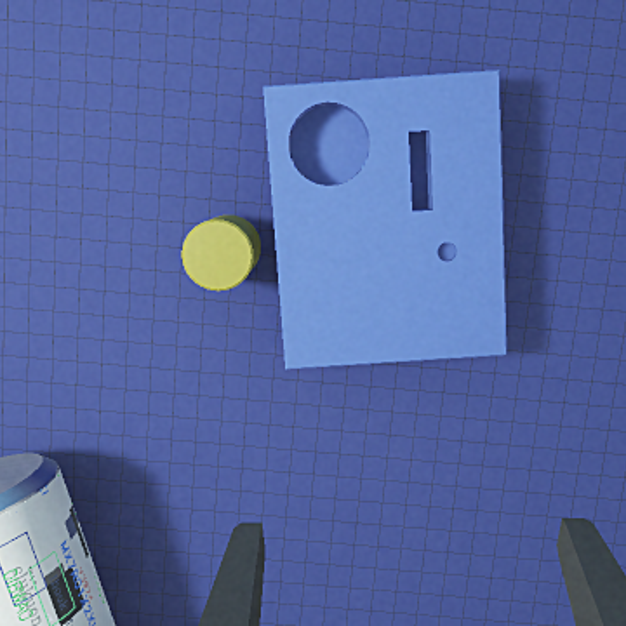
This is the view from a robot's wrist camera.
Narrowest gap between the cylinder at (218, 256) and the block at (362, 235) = 7 millimetres
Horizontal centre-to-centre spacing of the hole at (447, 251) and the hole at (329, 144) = 53 millimetres
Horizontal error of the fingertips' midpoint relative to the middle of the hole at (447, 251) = 44 millimetres
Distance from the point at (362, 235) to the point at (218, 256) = 49 millimetres
